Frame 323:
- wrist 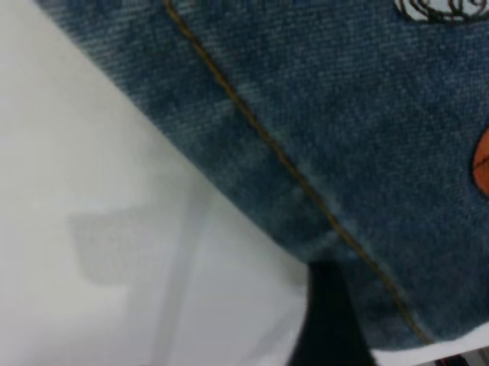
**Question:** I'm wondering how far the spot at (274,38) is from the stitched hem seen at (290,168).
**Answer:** 27mm

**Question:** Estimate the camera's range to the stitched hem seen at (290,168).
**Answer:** 98mm

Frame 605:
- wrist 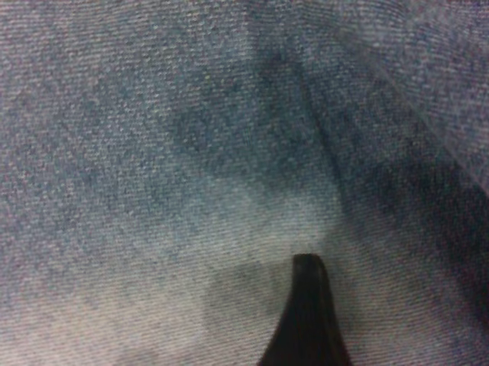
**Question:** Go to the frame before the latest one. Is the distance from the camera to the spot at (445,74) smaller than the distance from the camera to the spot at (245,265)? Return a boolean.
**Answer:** True

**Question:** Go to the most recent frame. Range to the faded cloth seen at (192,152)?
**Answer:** 120mm

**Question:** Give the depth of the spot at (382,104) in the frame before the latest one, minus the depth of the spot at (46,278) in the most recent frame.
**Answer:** -26mm

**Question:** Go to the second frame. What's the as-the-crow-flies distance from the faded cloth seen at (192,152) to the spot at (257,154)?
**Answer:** 17mm

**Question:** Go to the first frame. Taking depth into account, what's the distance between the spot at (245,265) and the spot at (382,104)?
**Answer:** 55mm

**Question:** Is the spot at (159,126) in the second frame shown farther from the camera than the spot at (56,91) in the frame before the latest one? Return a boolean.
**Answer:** True

